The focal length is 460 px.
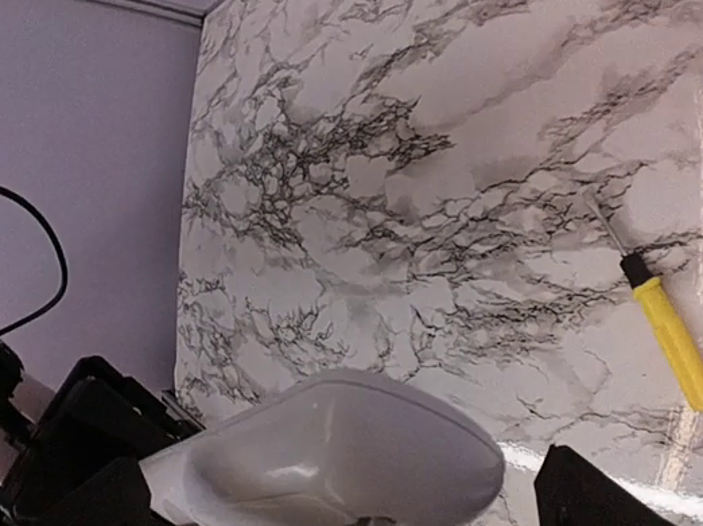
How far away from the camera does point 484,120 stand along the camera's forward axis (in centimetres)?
32.5

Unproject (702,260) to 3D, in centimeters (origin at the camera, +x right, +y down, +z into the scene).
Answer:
(19.8, 0.0, 21.1)

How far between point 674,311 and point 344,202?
304 mm

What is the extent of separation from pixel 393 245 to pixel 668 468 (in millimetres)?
272

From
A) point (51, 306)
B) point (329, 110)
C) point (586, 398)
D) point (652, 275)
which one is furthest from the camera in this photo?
point (51, 306)

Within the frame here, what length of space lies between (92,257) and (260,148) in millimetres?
393

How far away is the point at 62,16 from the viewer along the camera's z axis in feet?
2.10

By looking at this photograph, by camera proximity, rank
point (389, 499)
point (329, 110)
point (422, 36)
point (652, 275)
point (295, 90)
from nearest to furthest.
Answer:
point (389, 499), point (652, 275), point (422, 36), point (329, 110), point (295, 90)

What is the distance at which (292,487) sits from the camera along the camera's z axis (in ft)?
0.24

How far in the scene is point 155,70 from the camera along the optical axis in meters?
0.77

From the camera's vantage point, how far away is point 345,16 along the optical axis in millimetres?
444

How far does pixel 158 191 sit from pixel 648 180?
30.48 inches

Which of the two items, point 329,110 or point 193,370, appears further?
point 193,370

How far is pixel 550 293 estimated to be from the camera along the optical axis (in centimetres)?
28.6

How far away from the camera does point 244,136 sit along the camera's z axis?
0.59 metres

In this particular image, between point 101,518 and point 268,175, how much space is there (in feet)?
1.64

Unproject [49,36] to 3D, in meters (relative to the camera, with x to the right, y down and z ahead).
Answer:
(-0.530, -0.397, 0.628)

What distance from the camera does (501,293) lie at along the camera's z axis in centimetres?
31.4

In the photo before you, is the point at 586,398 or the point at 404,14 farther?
the point at 404,14

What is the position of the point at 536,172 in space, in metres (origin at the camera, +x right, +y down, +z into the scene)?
(0.125, -0.060, 0.293)

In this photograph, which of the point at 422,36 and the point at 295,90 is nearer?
the point at 422,36

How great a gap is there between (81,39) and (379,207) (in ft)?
2.20

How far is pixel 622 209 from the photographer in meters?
0.25
